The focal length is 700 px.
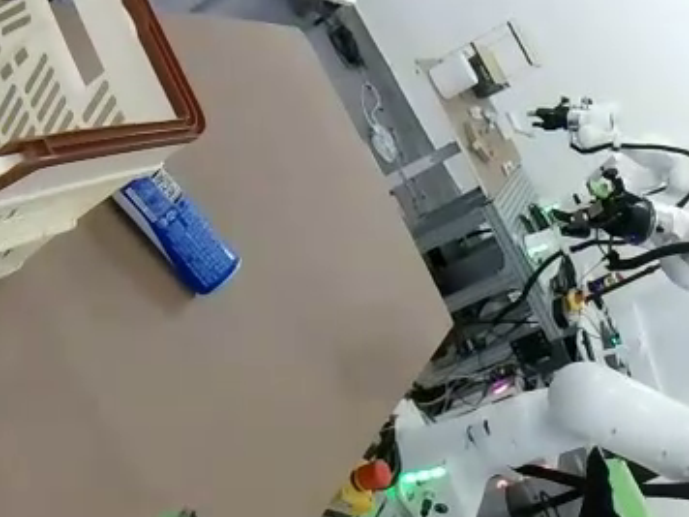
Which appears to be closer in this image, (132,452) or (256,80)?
(132,452)

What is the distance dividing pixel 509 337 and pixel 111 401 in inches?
106.71

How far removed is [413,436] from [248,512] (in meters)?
0.558

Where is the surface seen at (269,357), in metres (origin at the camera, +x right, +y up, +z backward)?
(-0.078, -0.103, -0.729)

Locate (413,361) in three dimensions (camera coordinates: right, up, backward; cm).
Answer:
(10.1, -15.1, -102.7)

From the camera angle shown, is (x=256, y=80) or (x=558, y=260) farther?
(x=558, y=260)

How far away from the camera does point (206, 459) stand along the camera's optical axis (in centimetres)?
58.3

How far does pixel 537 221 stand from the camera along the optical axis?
9.763ft

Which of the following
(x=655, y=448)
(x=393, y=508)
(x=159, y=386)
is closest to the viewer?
(x=159, y=386)

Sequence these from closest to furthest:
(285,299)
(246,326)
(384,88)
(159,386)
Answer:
(159,386)
(246,326)
(285,299)
(384,88)

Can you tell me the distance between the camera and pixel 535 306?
2.805 metres

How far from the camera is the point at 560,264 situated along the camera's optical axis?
9.460 ft

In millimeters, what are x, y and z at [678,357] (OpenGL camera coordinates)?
(1729, -491, -3340)

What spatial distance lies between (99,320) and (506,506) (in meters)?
3.564

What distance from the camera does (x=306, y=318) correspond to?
820 millimetres

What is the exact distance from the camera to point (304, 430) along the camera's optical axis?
28.65 inches

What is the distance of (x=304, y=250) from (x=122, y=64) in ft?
1.622

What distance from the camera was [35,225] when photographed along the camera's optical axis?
39.7 cm

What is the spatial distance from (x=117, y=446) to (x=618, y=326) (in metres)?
3.224

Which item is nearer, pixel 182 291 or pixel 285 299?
pixel 182 291

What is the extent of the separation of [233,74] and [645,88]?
3.341m

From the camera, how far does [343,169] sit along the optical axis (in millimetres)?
1093

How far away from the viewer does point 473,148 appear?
2.691 m
